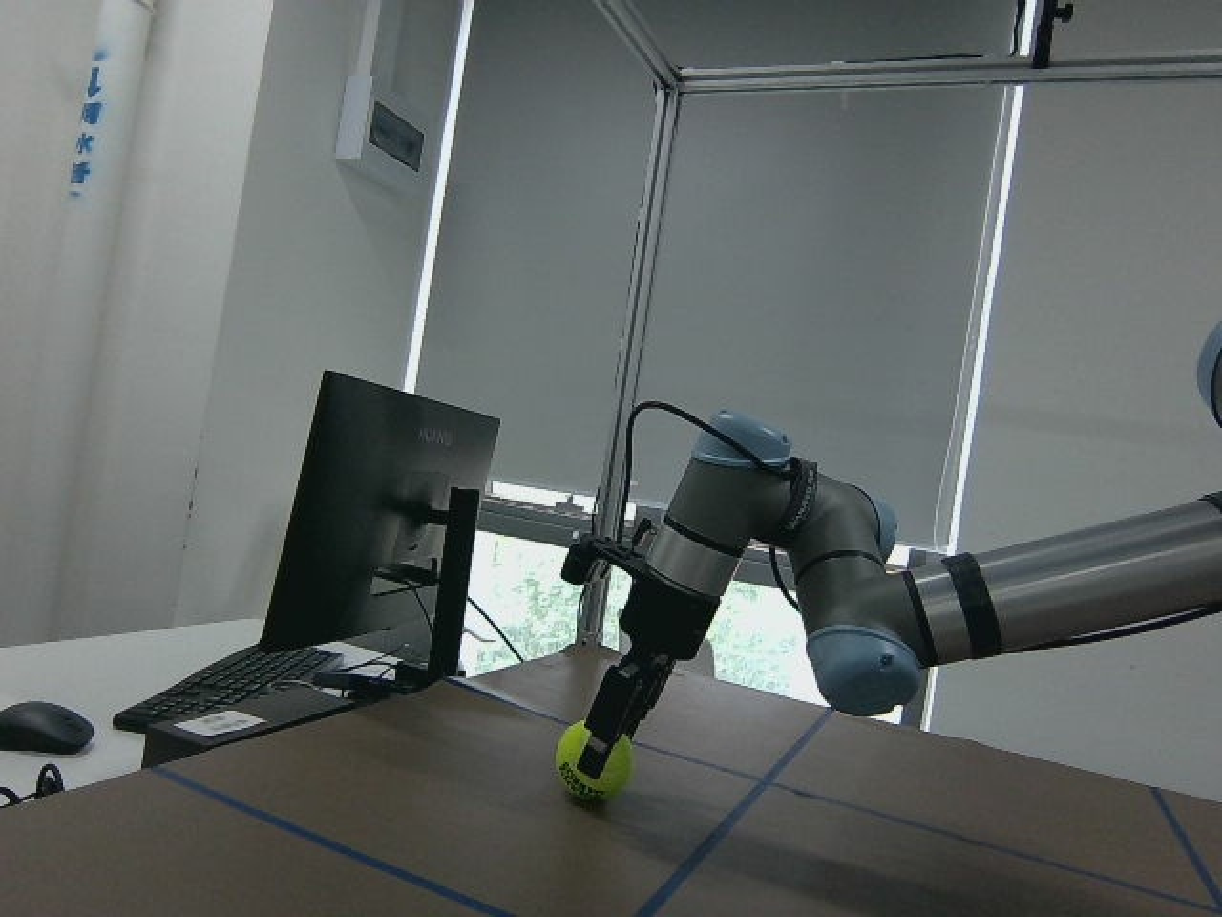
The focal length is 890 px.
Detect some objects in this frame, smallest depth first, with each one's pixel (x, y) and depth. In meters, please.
1. black computer mouse: [37, 726], 0.910 m
2. black computer monitor: [380, 535], 1.107 m
3. black keyboard: [252, 671], 1.252 m
4. white pipe: [94, 186], 2.131 m
5. white electrical box: [379, 138], 2.443 m

